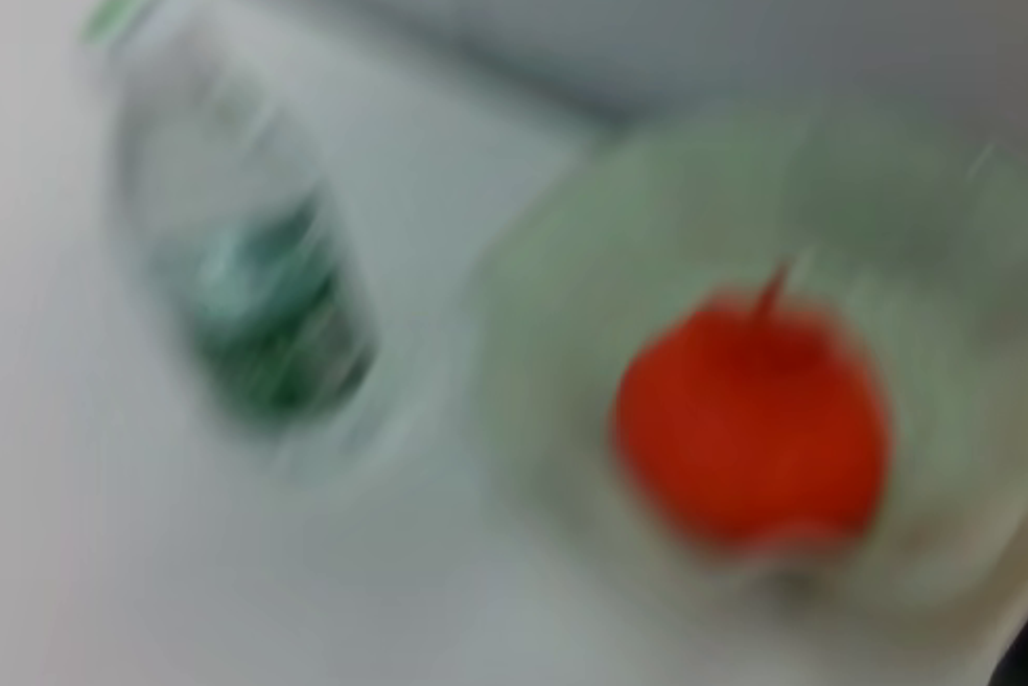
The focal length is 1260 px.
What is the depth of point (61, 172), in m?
0.569
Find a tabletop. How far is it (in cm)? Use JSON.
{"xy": [118, 615], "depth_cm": 40.1}
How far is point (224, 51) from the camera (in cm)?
62.4
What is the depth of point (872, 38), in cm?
46.0
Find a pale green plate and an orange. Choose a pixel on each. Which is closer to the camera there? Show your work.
Pale green plate: pixel (1014, 302), depth ~ 43.5 cm
Orange: pixel (757, 423), depth ~ 36.9 cm
Comparison: 36.9 < 43.5
Closer to the camera: orange
